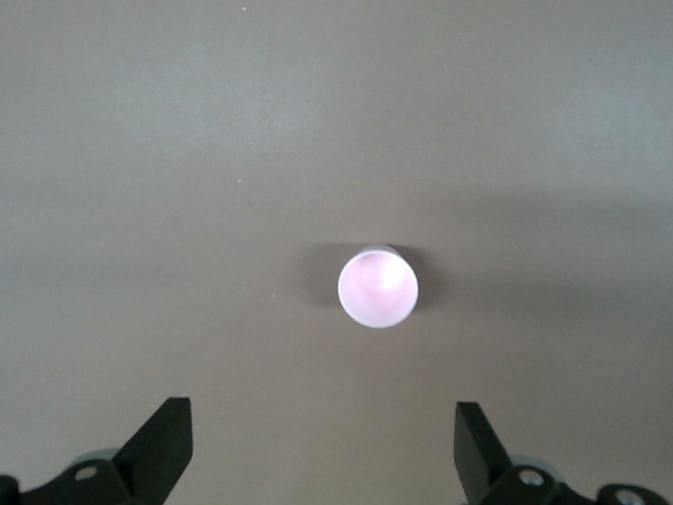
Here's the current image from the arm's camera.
> Pixel (87, 392) and pixel (664, 136): which one is nearer to the camera?
pixel (664, 136)
> Please tell me the depth of pixel (187, 260) as seen from the camera. (in centimeters)
53.1 cm
> need distance pixel (187, 260) to pixel (664, 136)
(in centimeters)
53.9 cm
> Tell me how far it is between pixel (87, 392) and pixel (90, 165). (in centimeters)
29.0 cm
> For this image, determine the depth of pixel (670, 446). (in centimeters)
52.7 cm
